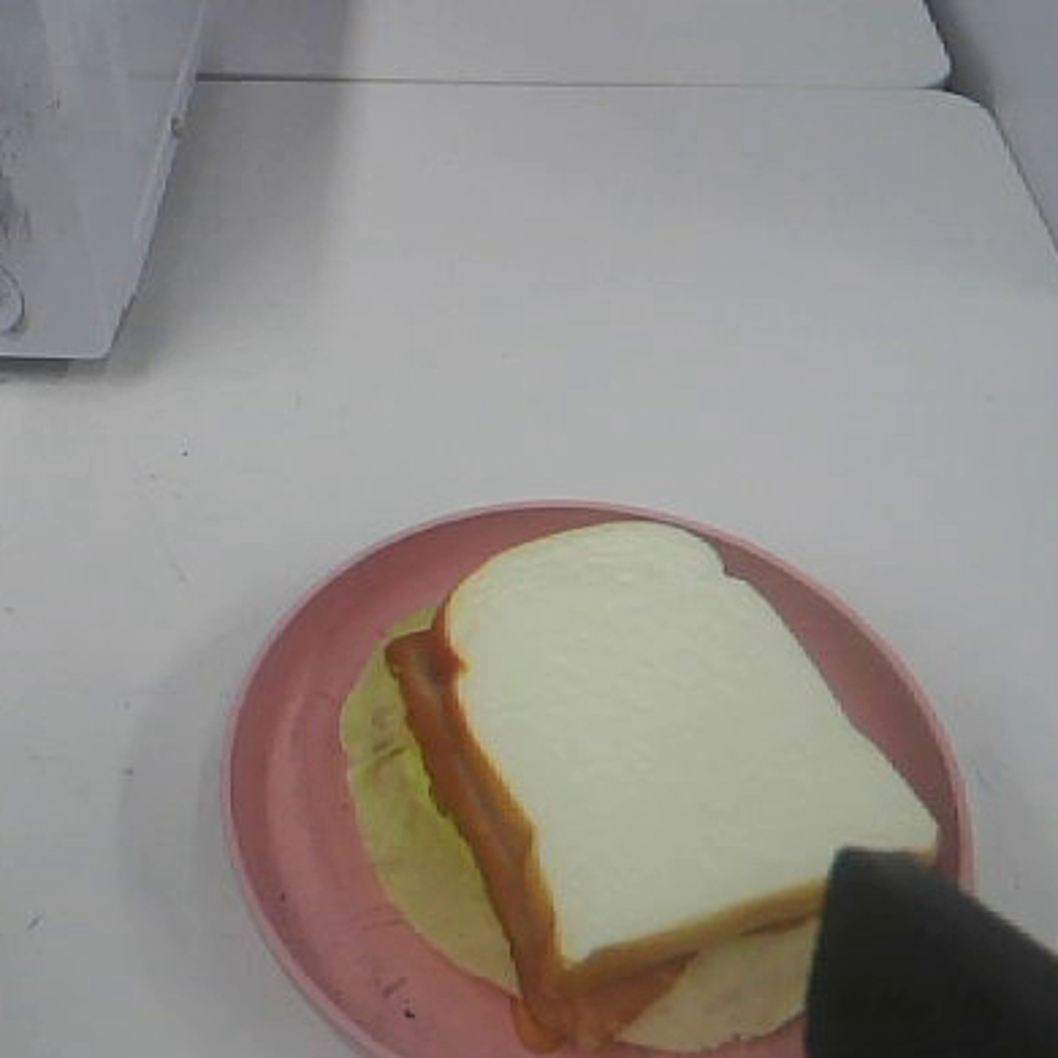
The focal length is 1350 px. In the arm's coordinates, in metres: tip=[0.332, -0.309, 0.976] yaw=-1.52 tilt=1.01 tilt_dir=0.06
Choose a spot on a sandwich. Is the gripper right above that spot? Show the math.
Sandwich: at (665, 736)
Where the gripper would land: below the image
Offset right in the image ≈ 0.077 m
Offset up in the image ≈ 0.143 m
Image right, in the arm's axes = (cos(yaw), sin(yaw)) = (cos(-1.52), sin(-1.52)) = (0.051, -0.999)
Image up, in the arm's axes = (-sin(yaw), cos(yaw)) = (0.999, 0.051)
Move = offset right · image right + offset up · image up = 0.077 · (0.051, -0.999) + 0.143 · (0.999, 0.051) = (0.147, -0.070) m
Goal = tip + move = (0.332, -0.309) + (0.147, -0.070) = (0.479, -0.379) m
Distance to move = √(0.147² + (-0.070)²) = 0.163 m
Lined up (within 0.02 m)? 0.163 ≥ 0.02, so no
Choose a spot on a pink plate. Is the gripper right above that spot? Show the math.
Pink plate: at (299, 817)
Where the gripper would land: below the image
Offset right in the image ≈ -0.024 m
Offset up in the image ≈ 0.143 m
Image right, in the arm's axes = (cos(yaw), sin(yaw)) = (cos(-1.52), sin(-1.52)) = (0.051, -0.999)
Image up, in the arm's axes = (-sin(yaw), cos(yaw)) = (0.999, 0.051)
Move = offset right · image right + offset up · image up = -0.024 · (0.051, -0.999) + 0.143 · (0.999, 0.051) = (0.142, 0.031) m
Goal = tip + move = (0.332, -0.309) + (0.142, 0.031) = (0.474, -0.278) m
Distance to move = √(0.142² + 0.031²) = 0.145 m
Lined up (within 0.02 m)? 0.145 ≥ 0.02, so no
